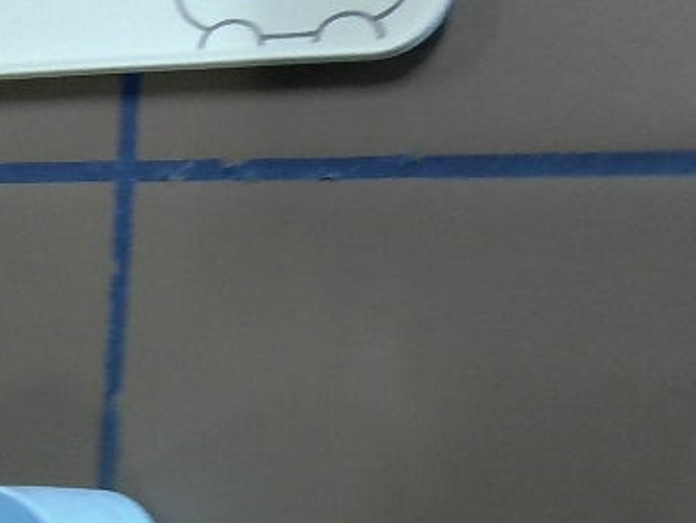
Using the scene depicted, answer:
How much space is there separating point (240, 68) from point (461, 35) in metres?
0.10

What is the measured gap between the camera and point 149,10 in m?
0.42

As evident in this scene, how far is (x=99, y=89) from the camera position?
0.42 m

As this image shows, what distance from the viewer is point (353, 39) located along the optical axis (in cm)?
38.6

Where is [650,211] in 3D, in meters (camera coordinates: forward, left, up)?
(0.342, -0.116, 0.019)

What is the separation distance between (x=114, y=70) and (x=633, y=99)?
224 mm

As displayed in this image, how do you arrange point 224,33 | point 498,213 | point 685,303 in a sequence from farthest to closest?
1. point 224,33
2. point 498,213
3. point 685,303

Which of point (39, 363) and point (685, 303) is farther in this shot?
point (39, 363)

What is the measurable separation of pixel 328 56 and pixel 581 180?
11.7cm

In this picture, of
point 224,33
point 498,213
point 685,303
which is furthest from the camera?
point 224,33

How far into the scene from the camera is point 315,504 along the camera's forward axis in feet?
1.19

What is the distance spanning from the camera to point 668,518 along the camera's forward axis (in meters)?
0.32

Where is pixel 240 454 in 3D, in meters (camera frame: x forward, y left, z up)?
(0.375, 0.046, -0.082)

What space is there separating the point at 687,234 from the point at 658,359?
49 millimetres

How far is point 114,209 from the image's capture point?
40.9 cm

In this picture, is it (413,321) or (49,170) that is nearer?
(413,321)

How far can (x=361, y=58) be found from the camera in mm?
377

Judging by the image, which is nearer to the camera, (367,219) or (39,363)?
(367,219)

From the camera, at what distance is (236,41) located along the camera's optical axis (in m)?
0.40

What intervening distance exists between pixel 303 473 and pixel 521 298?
11.5cm

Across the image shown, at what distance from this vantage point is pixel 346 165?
380 mm

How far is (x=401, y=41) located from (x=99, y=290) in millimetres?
173

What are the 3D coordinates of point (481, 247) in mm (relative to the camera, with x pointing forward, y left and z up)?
(359, -54, 5)
